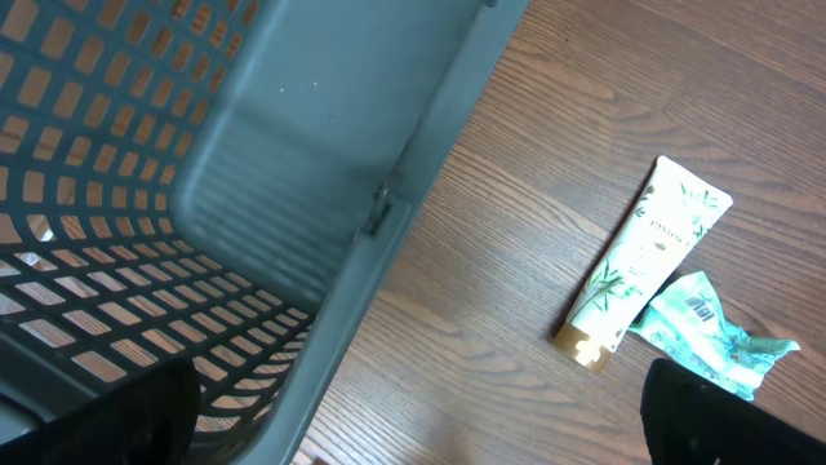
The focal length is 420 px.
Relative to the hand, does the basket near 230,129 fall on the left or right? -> The answer is left.
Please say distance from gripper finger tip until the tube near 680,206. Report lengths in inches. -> 15.4 in from the fingertips.
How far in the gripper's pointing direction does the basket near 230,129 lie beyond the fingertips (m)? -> About 0.396 m, forward only.
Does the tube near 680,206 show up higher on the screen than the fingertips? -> Yes.
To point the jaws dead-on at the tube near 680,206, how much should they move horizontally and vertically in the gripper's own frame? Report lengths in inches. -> It's 9.8 in to the right and 3.0 in down.
